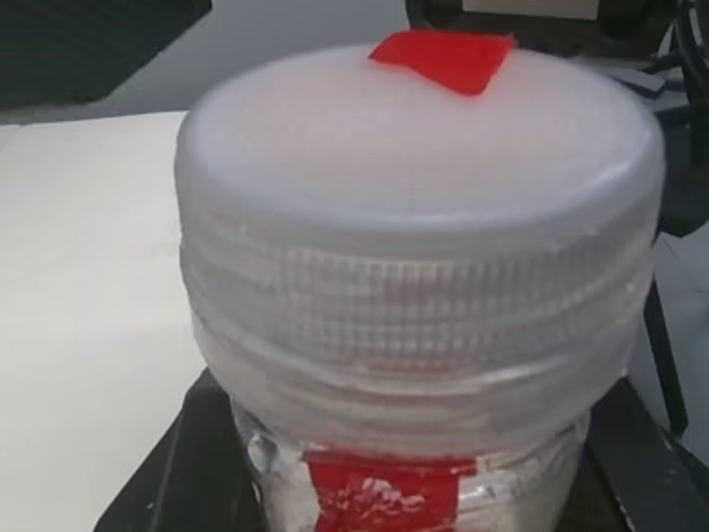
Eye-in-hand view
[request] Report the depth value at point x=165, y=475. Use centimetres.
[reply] Maybe 6.3 cm.
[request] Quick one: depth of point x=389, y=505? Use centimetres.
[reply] 5.5 cm or so.
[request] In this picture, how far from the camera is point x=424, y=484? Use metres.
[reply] Estimated at 0.054 m.
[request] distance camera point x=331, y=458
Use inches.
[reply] I'd estimate 2.2 in.
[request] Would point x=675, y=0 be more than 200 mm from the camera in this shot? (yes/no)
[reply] No.
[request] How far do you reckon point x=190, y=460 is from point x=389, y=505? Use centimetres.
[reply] 2.0 cm or so.
